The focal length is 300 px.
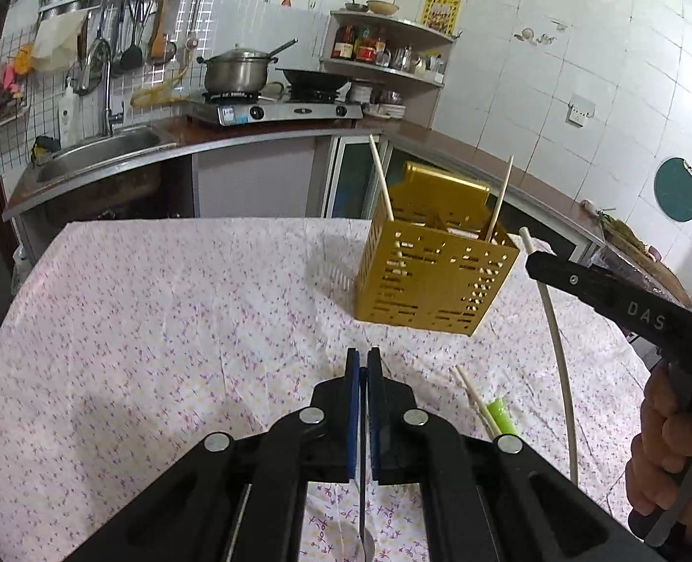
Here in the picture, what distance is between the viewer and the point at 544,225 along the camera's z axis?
990mm

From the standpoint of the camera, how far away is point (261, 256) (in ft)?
1.287

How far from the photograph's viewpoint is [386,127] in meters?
1.376

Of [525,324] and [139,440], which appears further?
[525,324]

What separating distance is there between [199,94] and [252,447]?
4.747 ft

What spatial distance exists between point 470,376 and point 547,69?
174.0cm

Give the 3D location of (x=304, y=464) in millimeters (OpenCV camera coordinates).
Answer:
(-10, 44, 63)

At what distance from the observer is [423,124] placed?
1720 millimetres

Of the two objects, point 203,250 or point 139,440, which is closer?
point 139,440

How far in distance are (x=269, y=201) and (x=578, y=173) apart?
5.175 ft

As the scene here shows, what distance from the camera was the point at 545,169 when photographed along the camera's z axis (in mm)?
1326

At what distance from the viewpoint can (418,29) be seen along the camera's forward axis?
1219mm

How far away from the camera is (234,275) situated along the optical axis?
1.154ft

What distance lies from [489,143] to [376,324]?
64.77 inches

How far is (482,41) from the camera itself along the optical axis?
47.94 inches

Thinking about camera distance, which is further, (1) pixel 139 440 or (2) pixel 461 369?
(2) pixel 461 369

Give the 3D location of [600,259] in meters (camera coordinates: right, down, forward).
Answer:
(1.040, -0.095, 0.912)

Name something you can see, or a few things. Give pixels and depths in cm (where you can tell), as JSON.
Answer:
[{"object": "tablecloth", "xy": [166, 314], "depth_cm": 28.2}, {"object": "yellow slotted utensil holder", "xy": [434, 275], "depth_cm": 30.3}, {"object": "thin metal utensil", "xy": [363, 525]}, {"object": "green utensil", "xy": [501, 414], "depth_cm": 25.5}]
